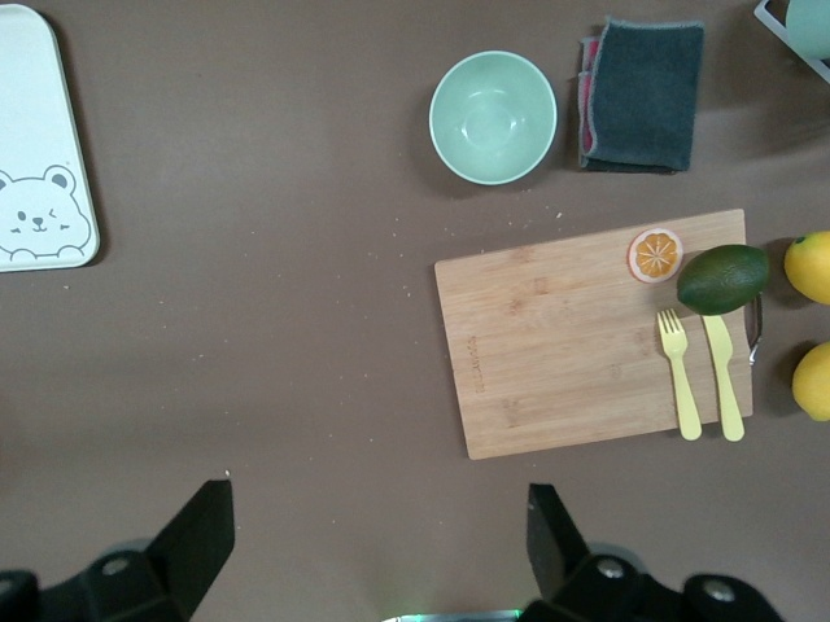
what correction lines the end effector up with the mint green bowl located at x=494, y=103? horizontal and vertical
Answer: Right by 9.0 cm and up by 22.9 cm.
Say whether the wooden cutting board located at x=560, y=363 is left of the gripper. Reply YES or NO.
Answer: NO.
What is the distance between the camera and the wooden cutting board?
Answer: About 56.0 cm.
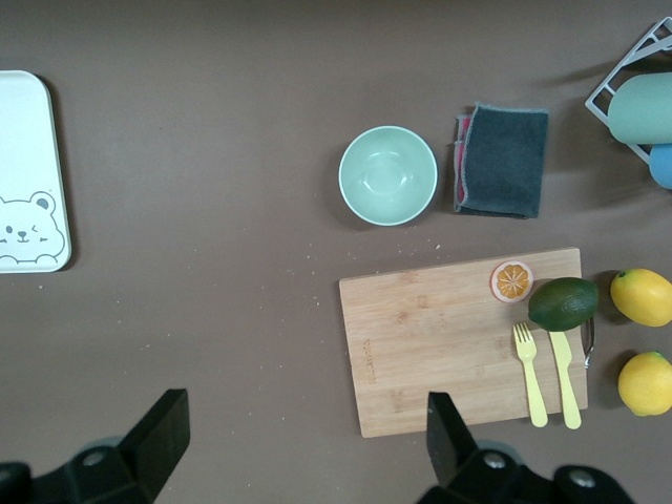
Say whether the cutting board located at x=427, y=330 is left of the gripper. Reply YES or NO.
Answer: NO.
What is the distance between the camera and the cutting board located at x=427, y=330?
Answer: About 56.2 cm.
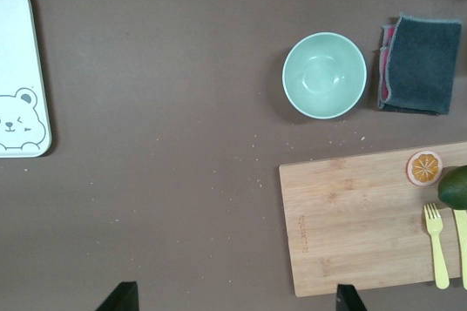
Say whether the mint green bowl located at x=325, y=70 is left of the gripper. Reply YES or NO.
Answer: NO.
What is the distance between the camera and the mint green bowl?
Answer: About 51.3 cm.
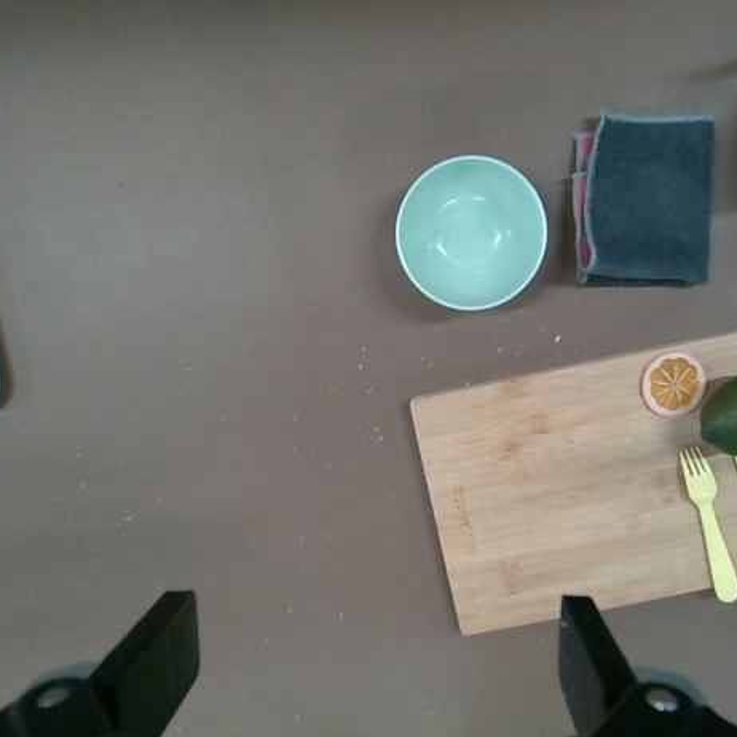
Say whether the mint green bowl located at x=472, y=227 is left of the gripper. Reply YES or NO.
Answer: NO.
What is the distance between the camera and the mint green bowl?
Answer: About 52.4 cm.
